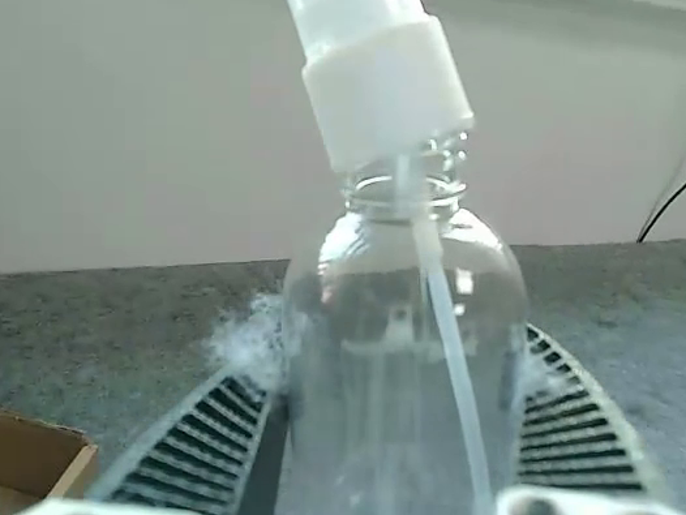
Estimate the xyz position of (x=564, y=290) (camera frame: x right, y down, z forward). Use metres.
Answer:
(0.194, 0.029, 0.522)

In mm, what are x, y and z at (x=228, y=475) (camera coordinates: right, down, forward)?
(-18, 34, 93)

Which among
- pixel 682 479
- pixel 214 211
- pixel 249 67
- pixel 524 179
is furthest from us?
pixel 524 179

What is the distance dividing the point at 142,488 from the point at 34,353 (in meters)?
0.30

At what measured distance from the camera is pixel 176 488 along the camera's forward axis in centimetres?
8.8

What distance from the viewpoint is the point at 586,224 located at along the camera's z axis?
23.45 inches

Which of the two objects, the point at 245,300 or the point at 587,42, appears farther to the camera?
the point at 587,42

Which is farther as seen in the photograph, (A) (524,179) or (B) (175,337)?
(A) (524,179)

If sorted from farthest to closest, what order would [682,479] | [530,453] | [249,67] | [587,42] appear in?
[587,42], [249,67], [682,479], [530,453]

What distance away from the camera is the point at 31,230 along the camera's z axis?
39.2 centimetres

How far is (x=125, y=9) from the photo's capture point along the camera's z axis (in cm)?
35.1

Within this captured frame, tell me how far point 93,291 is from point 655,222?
55.4 cm

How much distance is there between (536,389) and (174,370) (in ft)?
0.95

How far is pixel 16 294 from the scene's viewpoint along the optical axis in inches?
15.54

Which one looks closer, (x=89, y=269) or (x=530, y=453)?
(x=530, y=453)

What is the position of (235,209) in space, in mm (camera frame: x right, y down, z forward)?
(-81, -36, 441)

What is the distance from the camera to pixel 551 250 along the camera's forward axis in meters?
0.59

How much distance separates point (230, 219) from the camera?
44.3 cm

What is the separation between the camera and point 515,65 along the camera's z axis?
47.4cm

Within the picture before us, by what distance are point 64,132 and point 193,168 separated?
0.277ft

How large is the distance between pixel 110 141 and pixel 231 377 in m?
0.32

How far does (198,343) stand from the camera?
37.9 cm

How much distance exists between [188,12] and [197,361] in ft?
0.71
